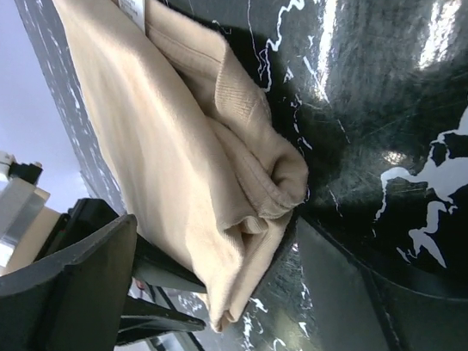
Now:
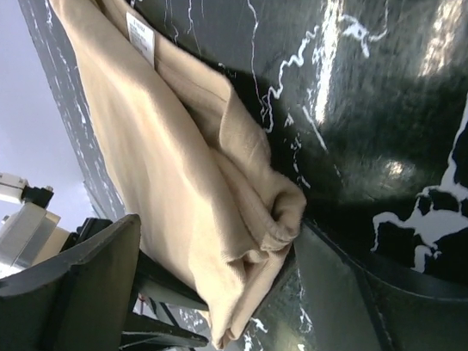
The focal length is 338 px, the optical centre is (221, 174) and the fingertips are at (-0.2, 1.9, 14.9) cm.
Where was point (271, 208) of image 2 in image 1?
[271, 172]
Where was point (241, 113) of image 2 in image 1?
[237, 70]
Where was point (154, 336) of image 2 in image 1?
[150, 320]
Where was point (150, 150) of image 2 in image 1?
[143, 123]
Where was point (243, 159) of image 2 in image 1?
[241, 121]
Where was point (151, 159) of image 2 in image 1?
[145, 132]
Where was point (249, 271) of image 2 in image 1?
[248, 244]
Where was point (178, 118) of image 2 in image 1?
[171, 82]
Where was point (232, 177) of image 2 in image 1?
[229, 143]
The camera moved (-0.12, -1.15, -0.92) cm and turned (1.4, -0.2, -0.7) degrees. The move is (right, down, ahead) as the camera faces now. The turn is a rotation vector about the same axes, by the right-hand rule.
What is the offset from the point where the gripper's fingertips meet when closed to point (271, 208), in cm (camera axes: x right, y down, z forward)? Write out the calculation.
Same point in image 1: (271, 172)
Lens distortion: small
Without the rotation = (271, 172) rotated by (-1.4, 0.2, 0.7) degrees = (272, 181)
Disparity in y = 181 - 208 = -27 px
Pixels from centre = 181 - 174 = 7 px
Depth = (focal length * move down - pixels from centre * move ahead) / disparity = (338 * (-1.15) - 7 * (-0.92)) / (-27) = (-388.7 - (-6.44)) / (-27) = -382.26 / (-27) = 14.2 cm
Right of the camera = (x - centre x) * depth / focal length = (271 - 221) * 14.2 / 338 = 2.1 cm
Down from the camera = (y - centre y) * depth / focal length = (208 - 174) * 14.2 / 338 = 1.4 cm
From the fingertips = (right, down, depth) - fingertips = (2.1, 1.4, 14.2) - (-0.2, 1.9, 14.9) = (2.3, -0.5, -0.7) cm
If I closed now, would that point be between the fingertips? maybe
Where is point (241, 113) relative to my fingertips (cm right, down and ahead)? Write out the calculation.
Same point in image 1: (237, 70)
Lens distortion: small
Without the rotation = (237, 70) rotated by (-1.4, 0.2, 0.7) degrees = (239, 79)
Disparity in y = 79 - 113 = -34 px
Pixels from centre = 79 - 174 = -95 px
Depth = (focal length * move down - pixels from centre * move ahead) / disparity = (338 * (-1.15) - (-95) * (-0.92)) / (-34) = (-388.7 - 87.4) / (-34) = -476.1 / (-34) = 14.0 cm
Right of the camera = (x - centre x) * depth / focal length = (241 - 221) * 14.0 / 338 = 0.8 cm
Down from the camera = (y - centre y) * depth / focal length = (113 - 174) * 14.0 / 338 = -2.5 cm
From the fingertips = (right, down, depth) - fingertips = (0.8, -2.5, 14.0) - (-0.2, 1.9, 14.9) = (1.0, -4.4, -0.9) cm
If I closed now, would that point be between the fingertips? no
